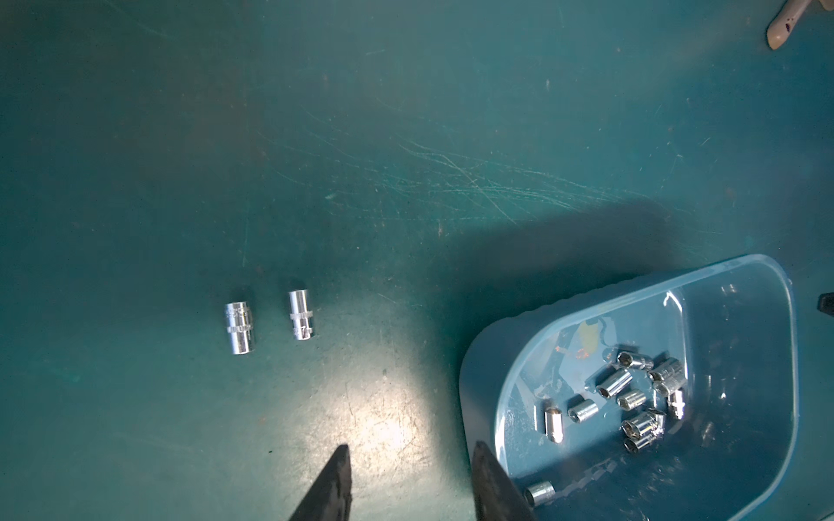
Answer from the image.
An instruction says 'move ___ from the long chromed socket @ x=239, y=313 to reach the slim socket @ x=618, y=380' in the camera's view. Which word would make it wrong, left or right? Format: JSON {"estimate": "left"}
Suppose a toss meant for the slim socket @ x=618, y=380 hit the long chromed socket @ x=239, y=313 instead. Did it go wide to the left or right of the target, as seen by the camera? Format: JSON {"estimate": "left"}
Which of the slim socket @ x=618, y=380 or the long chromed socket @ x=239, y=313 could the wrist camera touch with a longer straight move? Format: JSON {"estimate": "the slim socket"}
